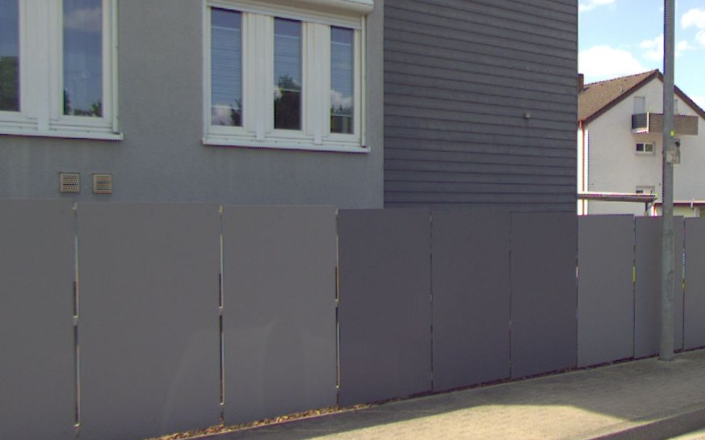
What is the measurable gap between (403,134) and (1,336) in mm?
6152

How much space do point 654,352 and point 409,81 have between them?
428 centimetres

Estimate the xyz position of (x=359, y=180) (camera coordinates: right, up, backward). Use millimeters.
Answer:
(92, 390, -8148)

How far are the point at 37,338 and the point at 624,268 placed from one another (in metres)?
5.41

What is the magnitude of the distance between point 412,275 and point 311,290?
2.97 feet

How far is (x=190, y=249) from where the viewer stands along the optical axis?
17.1ft

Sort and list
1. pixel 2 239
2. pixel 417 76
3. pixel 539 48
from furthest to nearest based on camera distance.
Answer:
pixel 539 48 → pixel 417 76 → pixel 2 239

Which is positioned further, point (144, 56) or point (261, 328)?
point (144, 56)

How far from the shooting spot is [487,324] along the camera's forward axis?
6.65m

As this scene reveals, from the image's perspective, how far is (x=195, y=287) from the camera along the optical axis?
17.1 feet

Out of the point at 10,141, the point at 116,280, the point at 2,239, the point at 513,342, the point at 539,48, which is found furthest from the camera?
the point at 539,48

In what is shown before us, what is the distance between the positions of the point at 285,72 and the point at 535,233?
2818mm

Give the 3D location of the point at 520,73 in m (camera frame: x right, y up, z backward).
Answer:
(2.36, 1.98, -11.03)

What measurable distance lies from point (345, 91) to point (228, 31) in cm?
135

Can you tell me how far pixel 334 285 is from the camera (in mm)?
5803

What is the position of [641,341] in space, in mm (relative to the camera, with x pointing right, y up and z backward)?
(2945, -1188, -7909)

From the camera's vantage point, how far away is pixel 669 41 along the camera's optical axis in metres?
7.90

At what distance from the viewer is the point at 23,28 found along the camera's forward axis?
654 centimetres

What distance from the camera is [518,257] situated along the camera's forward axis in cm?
690

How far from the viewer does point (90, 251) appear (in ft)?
15.9

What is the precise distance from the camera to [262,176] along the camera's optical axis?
7563mm

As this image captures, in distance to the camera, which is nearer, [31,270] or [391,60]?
[31,270]
